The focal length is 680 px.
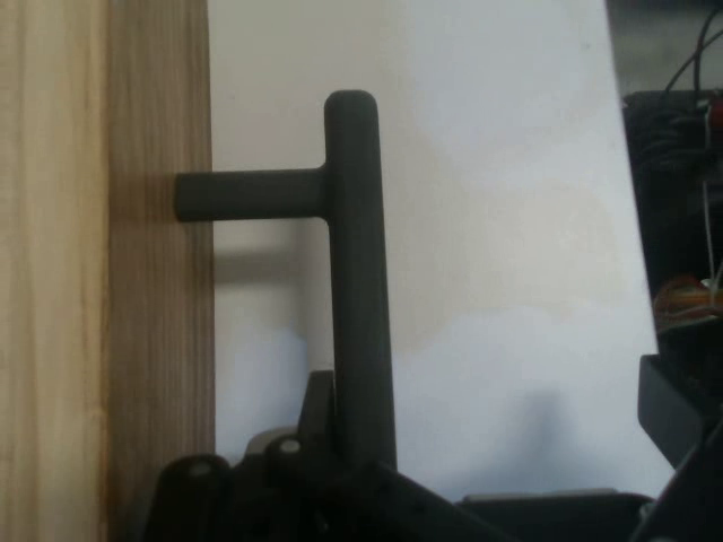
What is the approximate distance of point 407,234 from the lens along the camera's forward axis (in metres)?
0.25

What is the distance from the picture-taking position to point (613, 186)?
0.25 m

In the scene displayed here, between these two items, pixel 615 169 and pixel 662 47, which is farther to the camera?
pixel 662 47

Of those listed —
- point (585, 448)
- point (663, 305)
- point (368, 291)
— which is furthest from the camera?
point (663, 305)

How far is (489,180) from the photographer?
25.3cm

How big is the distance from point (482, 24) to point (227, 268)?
13.4 centimetres

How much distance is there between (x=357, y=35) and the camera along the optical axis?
0.26 m

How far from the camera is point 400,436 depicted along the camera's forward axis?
23.9 cm

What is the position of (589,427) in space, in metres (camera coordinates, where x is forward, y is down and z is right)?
(0.241, 0.055, 0.079)

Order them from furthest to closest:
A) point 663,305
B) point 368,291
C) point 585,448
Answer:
point 663,305, point 585,448, point 368,291

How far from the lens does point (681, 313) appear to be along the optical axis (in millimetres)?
552

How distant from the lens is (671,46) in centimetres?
81.6

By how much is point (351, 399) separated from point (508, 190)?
13.3 centimetres

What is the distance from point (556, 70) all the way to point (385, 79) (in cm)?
6.5

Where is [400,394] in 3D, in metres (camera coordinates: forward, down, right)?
(0.241, 0.044, 0.013)

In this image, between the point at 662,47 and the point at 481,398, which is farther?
the point at 662,47

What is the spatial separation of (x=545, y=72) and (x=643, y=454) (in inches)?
5.64

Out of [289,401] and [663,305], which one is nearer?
[289,401]

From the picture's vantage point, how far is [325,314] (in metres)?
0.24

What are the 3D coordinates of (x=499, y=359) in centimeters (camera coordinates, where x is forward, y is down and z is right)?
(24.3, 3.2, 4.9)

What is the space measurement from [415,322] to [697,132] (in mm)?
510

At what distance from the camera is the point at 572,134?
256 millimetres
